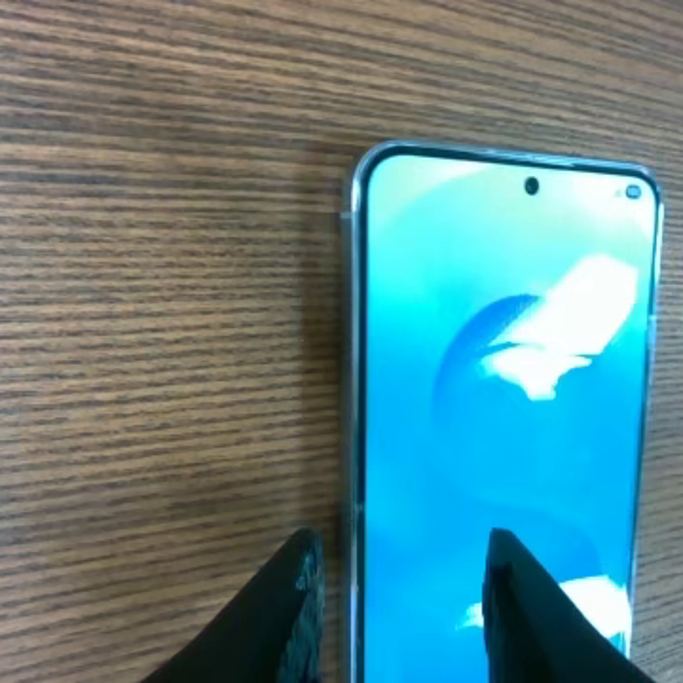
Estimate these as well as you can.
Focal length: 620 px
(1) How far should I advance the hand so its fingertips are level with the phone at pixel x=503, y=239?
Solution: Roughly 3.9 centimeters.
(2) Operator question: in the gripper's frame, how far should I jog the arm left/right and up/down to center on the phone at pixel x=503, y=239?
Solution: 1.7 centimeters right, 3.9 centimeters up.
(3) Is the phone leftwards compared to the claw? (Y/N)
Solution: N.
